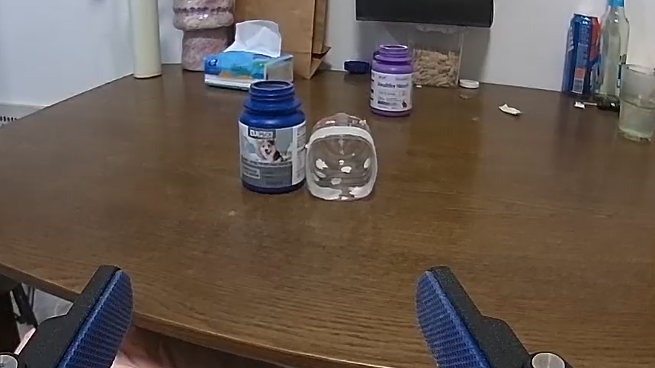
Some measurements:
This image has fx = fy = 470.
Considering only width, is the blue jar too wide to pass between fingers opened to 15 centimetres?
No.
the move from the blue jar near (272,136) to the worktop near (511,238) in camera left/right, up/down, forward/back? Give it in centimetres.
Right: 19.9 centimetres, down: 8.5 centimetres, back: 7.2 centimetres.
